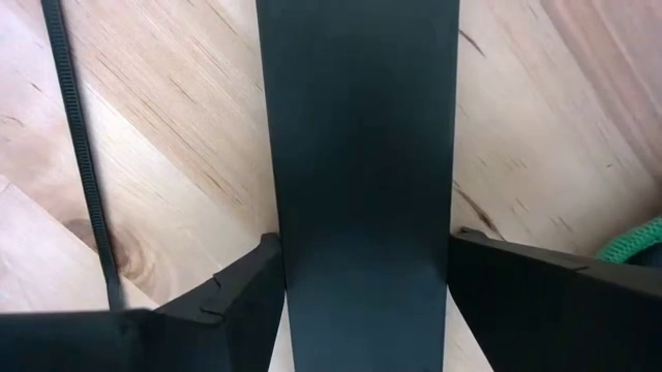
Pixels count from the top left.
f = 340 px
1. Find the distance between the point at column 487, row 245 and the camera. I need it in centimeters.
7.9 cm.
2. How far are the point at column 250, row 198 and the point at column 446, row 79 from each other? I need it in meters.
0.063 m.
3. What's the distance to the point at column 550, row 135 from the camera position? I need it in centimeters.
9.8 cm.
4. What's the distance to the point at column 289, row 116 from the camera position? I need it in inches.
3.3 in.
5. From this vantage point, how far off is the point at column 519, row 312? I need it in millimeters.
70 mm.
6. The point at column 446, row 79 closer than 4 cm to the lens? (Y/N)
N.
